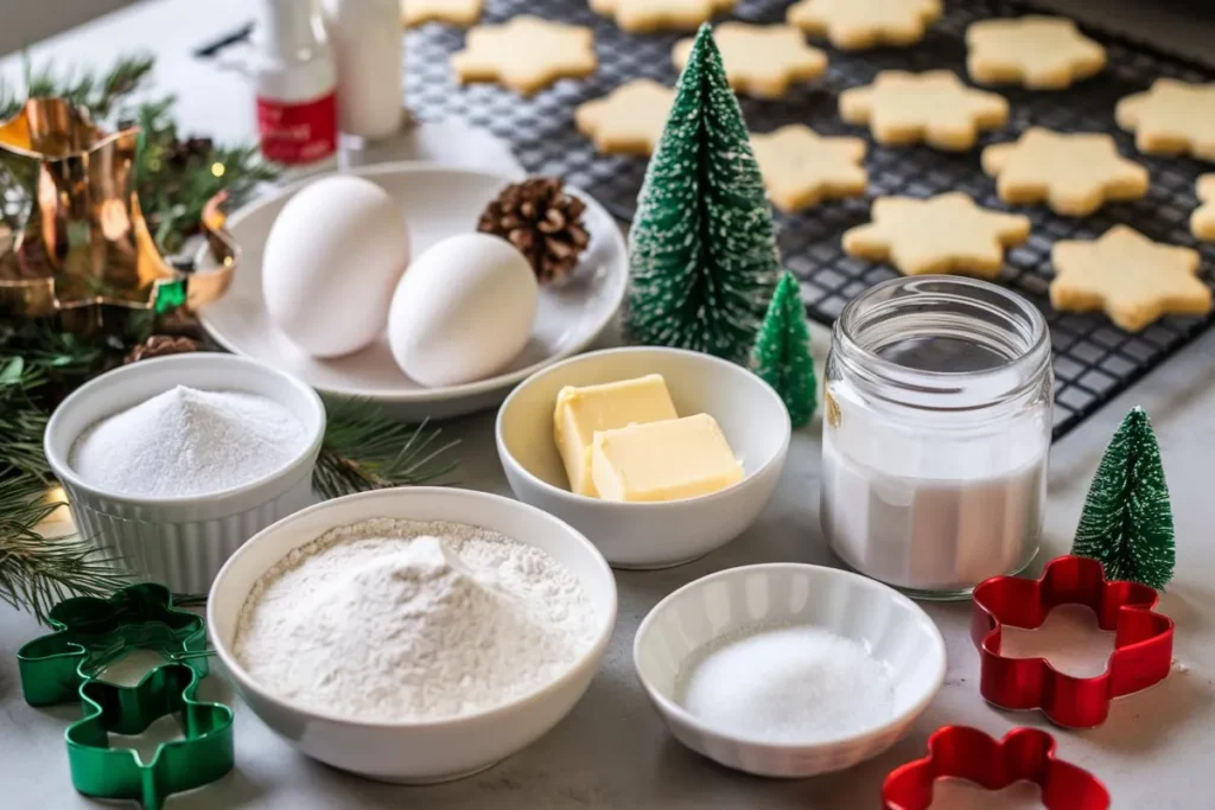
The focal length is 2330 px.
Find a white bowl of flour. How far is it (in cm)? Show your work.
Pixel: (414, 629)
Edges: (210, 637), (615, 618)
Size in pixels = sqrt((615 - 210)**2 + (637 - 618)**2) = 405 px
Actual size ~ 11.2 cm
Depth = focal length * actual size / size in pixels = 2330 * 11.2 / 405 = 64.4 cm
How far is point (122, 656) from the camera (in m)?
0.69
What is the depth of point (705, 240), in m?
0.81
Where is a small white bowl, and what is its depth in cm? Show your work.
Pixel: (437, 735)
Edges: (217, 651), (611, 629)
Size in pixels = sqrt((611 - 217)**2 + (651 - 629)**2) = 395 px
Actual size ~ 10.8 cm
Depth = focal length * actual size / size in pixels = 2330 * 10.8 / 395 = 63.7 cm
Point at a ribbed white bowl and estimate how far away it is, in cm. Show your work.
Pixel: (792, 606)
Edges: (634, 652), (945, 659)
Size in pixels = sqrt((945 - 634)**2 + (659 - 652)**2) = 311 px
Actual size ~ 8.9 cm
Depth = focal length * actual size / size in pixels = 2330 * 8.9 / 311 = 66.7 cm
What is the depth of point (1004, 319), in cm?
71.9
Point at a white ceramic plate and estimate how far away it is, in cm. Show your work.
Pixel: (426, 224)
Edges: (201, 316), (627, 280)
Size in pixels = sqrt((627 - 201)**2 + (316 - 280)**2) = 428 px
Actual size ~ 15.4 cm
Depth = focal length * actual size / size in pixels = 2330 * 15.4 / 428 = 83.8 cm
